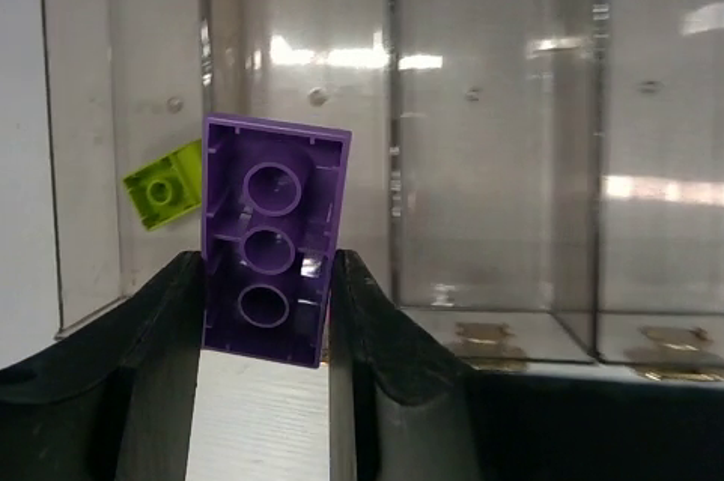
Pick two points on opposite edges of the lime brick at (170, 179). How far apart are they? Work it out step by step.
Actual span: about 3.3 cm
Endpoints: (159, 158), (188, 214)
Span in pixels = sqrt((188 - 159)^2 + (214 - 158)^2) = 63 px
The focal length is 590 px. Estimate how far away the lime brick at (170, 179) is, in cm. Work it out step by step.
Depth = focal length * actual span / span in pixels = 590 * 3.3 / 63 = 30.9 cm
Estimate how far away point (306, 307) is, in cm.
13.9
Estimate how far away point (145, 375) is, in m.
0.088
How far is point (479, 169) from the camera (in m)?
0.293
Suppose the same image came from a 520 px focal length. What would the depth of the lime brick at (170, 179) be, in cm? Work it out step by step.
Depth = focal length * actual span / span in pixels = 520 * 3.3 / 63 = 27.2 cm
